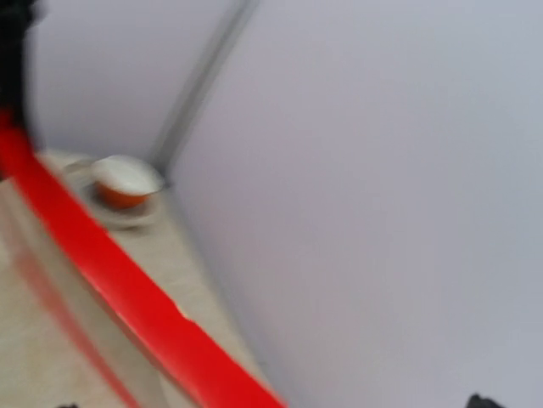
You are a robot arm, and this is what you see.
Comparing pixel (534, 231) and the orange-and-white cup at (125, 180), the smaller distance from the camera belongs to pixel (534, 231).
Looking through the camera, pixel (226, 326) is about 67.6 cm away.
Looking through the camera, pixel (265, 337) is about 68.7 cm away.
The camera is separated from pixel (247, 186) by 79.4 cm.
Pixel (249, 202) lies at roughly 78.1 cm from the camera.
The image puts pixel (53, 372) at a depth of 44.0 cm.
The estimated depth of pixel (276, 127) from the camera is 76.6 cm.
The distance of pixel (276, 127) from the orange-and-white cup at (125, 180) is about 29.7 cm.
